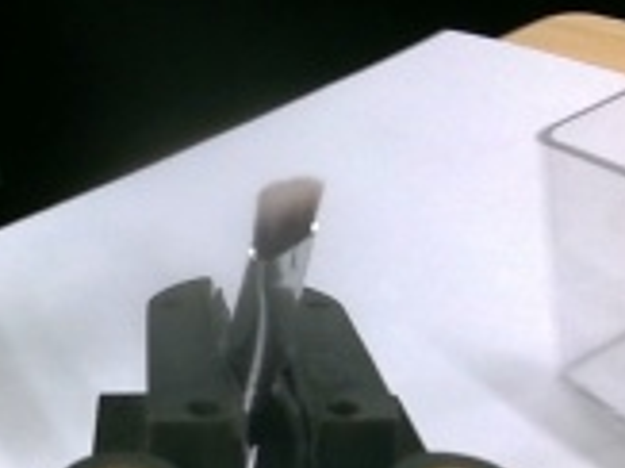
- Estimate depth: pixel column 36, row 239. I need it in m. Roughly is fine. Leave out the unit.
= 0.51
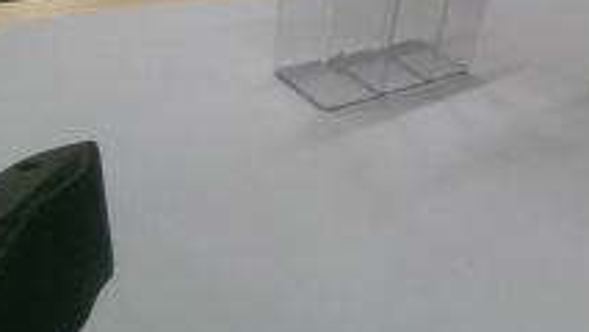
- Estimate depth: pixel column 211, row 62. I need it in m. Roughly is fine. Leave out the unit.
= 0.38
